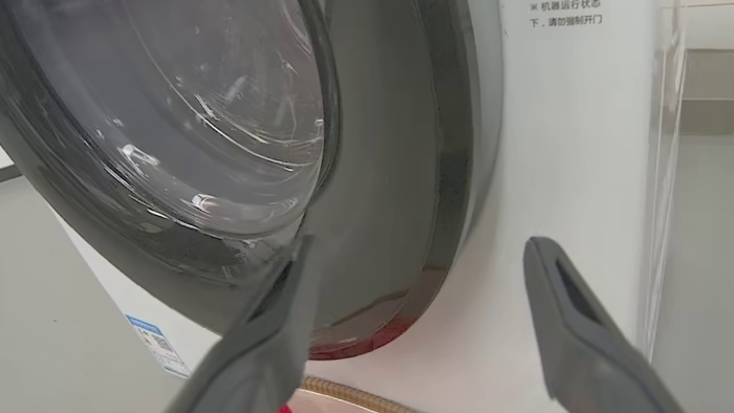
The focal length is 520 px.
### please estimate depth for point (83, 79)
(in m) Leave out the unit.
0.447

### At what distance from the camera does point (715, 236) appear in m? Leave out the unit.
0.700

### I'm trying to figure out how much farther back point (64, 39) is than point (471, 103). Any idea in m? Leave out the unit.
0.221

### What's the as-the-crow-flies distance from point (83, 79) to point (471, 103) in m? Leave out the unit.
0.377

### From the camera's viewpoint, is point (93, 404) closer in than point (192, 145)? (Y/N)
N

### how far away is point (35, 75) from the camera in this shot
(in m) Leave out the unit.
0.437

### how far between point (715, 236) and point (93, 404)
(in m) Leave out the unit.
0.910

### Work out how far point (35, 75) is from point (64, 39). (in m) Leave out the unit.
0.040

